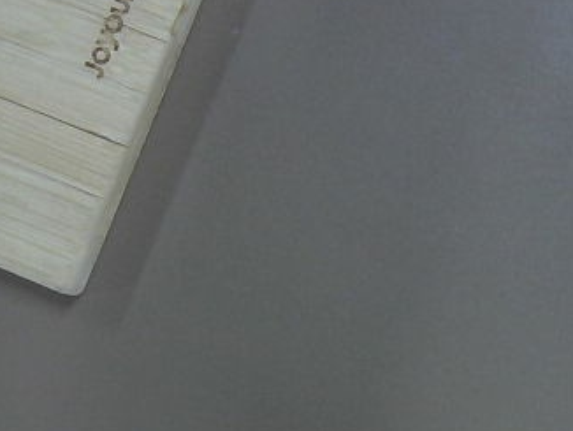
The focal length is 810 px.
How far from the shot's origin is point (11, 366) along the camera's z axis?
1.147 feet

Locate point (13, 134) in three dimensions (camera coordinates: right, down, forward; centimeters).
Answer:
(-11.0, -3.2, 34.4)

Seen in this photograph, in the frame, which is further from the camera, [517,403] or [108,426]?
[108,426]

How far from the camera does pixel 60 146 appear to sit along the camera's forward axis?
0.34 m

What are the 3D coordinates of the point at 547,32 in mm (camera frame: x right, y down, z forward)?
(107, -75, 333)

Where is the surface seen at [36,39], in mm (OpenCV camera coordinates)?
(-101, -70, 347)

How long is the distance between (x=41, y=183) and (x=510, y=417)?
0.694 feet

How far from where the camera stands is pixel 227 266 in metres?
0.34

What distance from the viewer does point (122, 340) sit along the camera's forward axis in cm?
34.4

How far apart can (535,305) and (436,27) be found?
12.2 cm

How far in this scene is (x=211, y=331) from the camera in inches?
13.35

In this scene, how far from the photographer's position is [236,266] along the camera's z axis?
0.34 meters

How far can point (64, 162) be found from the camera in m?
0.34

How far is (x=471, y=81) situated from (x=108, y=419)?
206mm

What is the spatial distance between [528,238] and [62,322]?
19.7cm

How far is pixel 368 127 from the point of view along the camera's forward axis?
0.34m

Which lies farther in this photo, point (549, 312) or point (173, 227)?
point (173, 227)

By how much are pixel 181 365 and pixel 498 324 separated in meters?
0.13

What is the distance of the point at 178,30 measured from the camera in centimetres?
34.2

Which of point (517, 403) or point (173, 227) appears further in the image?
point (173, 227)

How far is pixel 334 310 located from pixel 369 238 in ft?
0.11
